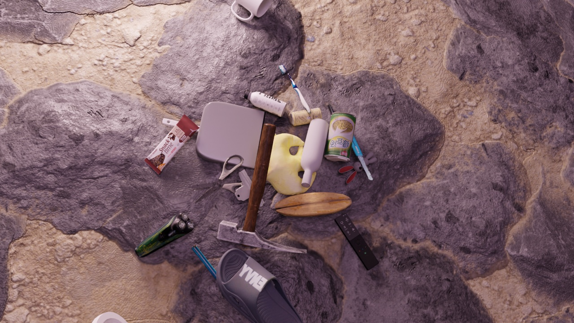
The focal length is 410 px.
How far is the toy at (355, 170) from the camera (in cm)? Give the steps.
Opposite edges: (340, 173), (373, 152)
Real size across the line of sight ≈ 10.5 cm
Apparent size = √((373 − 340)² + (173 − 152)²) = 39 px
Distance from the camera = focal length × real size / apparent size = 410 × 10.5 / 39 = 110.4 cm
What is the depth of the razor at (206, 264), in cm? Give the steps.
Opposite edges: (192, 246), (216, 278)
Real size across the line of sight ≈ 9.6 cm
Apparent size = √((216 − 192)² + (278 − 246)²) = 40 px
Distance from the camera = focal length × real size / apparent size = 410 × 9.6 / 40 = 98.4 cm
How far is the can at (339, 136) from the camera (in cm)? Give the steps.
Opposite edges: (343, 112), (335, 161)
Real size across the line of sight ≈ 13.0 cm
Apparent size = √((343 − 335)² + (161 − 112)²) = 50 px
Distance from the camera = focal length × real size / apparent size = 410 × 13.0 / 50 = 106.6 cm
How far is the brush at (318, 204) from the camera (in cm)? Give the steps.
Opposite edges: (275, 206), (351, 202)
Real size across the line of sight ≈ 19.4 cm
Apparent size = √((351 − 275)² + (206 − 202)²) = 76 px
Distance from the camera = focal length × real size / apparent size = 410 × 19.4 / 76 = 104.7 cm
